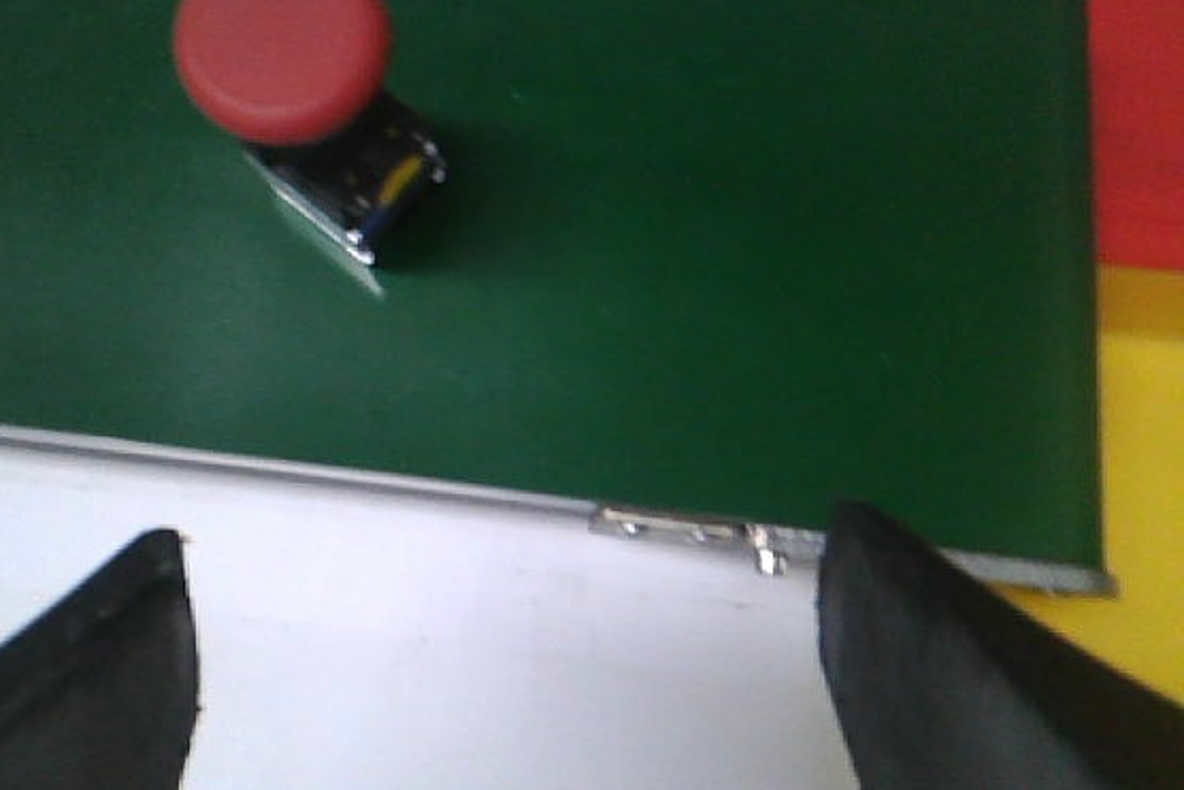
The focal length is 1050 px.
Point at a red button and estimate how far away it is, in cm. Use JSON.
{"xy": [282, 22], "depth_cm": 18.7}
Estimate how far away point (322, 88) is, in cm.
18.5
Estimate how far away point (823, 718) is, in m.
0.290
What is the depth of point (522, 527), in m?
0.306
